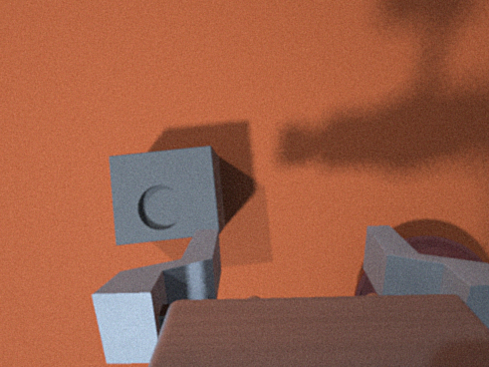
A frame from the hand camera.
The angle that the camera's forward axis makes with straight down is 2°.
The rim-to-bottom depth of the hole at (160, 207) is 0.5 centimetres.
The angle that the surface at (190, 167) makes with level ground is 0°.
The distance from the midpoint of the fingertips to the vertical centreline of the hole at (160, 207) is 7.7 centimetres.
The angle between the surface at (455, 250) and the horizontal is 69°.
